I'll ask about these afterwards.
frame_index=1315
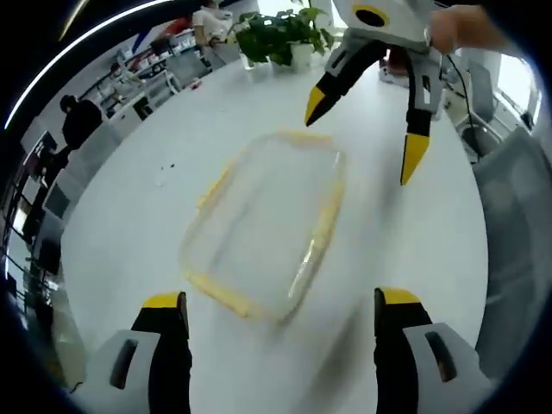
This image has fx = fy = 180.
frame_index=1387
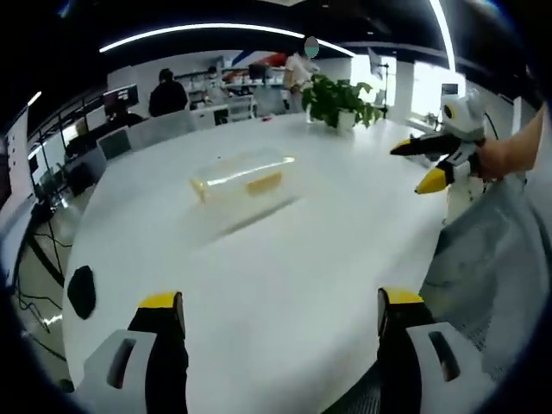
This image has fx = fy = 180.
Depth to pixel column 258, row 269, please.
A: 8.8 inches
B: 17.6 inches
A: 8.8 inches
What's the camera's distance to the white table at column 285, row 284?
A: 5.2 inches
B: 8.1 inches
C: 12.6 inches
B: 8.1 inches
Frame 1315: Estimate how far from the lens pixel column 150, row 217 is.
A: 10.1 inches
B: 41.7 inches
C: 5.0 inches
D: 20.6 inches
A: 10.1 inches
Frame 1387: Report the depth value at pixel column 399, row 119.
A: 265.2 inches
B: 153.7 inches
B: 153.7 inches
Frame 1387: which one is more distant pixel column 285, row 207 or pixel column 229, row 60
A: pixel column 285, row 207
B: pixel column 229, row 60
B: pixel column 229, row 60
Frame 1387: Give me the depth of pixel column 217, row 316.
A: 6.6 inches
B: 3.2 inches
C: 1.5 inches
A: 6.6 inches
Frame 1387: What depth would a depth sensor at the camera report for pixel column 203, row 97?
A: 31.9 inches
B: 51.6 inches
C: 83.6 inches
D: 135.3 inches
D: 135.3 inches
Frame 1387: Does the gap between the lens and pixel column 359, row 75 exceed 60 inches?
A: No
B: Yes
B: Yes
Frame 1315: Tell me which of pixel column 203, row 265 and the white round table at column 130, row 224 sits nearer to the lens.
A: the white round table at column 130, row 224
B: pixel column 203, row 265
B: pixel column 203, row 265
